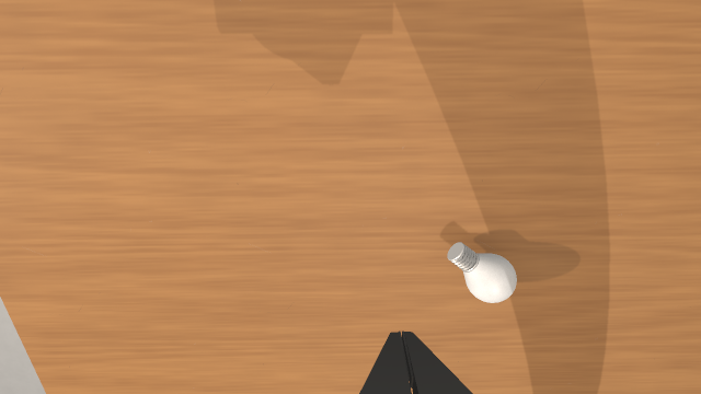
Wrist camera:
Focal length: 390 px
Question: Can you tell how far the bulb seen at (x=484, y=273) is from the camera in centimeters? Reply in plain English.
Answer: Somewhere near 28.6 centimeters.

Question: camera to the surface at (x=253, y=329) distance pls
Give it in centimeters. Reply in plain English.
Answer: About 34.7 centimeters from the camera.

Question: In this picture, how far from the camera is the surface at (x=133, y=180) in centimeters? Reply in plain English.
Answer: Its depth is about 28.8 centimeters.

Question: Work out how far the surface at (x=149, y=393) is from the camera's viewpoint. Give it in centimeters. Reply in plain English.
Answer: Looks like 37.9 centimeters.

